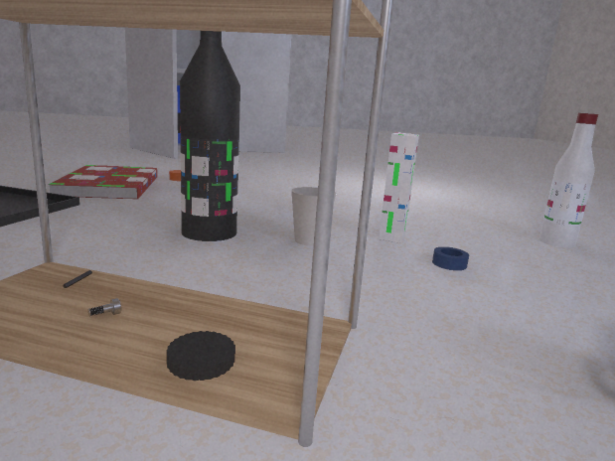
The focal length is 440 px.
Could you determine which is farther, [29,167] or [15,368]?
[29,167]

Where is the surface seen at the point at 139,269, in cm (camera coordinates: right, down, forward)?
(-21.2, 5.0, 56.3)

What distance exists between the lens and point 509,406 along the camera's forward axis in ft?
1.16

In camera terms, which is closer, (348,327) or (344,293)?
(348,327)

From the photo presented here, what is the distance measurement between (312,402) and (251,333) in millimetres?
146

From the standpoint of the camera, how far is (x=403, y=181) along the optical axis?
0.72 meters

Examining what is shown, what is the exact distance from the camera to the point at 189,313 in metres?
0.45

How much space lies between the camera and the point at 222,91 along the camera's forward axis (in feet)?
2.06

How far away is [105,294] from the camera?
479 millimetres

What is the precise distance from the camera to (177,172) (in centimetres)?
110.7

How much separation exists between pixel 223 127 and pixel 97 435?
449 millimetres

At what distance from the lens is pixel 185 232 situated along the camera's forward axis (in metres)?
0.69

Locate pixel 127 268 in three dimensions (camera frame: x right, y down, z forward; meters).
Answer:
(-0.227, 0.048, 0.564)

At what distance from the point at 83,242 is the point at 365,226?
0.43m

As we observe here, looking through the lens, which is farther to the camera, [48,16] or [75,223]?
[75,223]

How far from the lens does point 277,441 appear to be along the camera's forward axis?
0.30m

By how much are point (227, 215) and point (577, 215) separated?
0.60m
